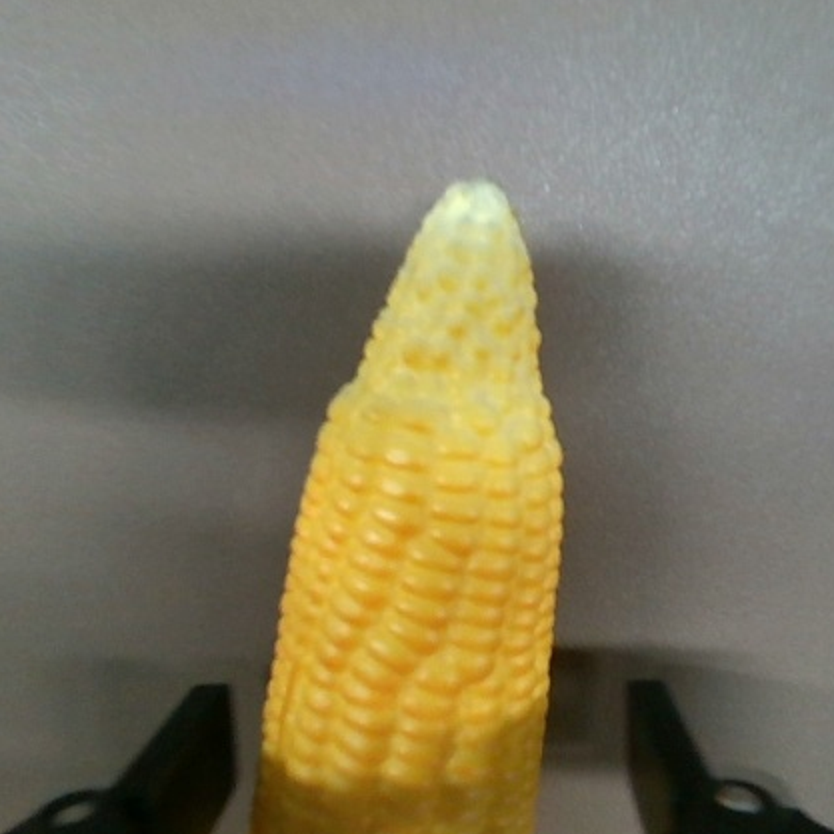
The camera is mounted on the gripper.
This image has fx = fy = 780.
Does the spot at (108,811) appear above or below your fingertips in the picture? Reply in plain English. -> The spot at (108,811) appears below the fingertips in the picture.
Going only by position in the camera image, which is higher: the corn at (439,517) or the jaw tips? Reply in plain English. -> In the camera image, the corn at (439,517) appears higher than the jaw tips.
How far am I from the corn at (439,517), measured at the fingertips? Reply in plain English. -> 7.5 centimetres from the fingertips.
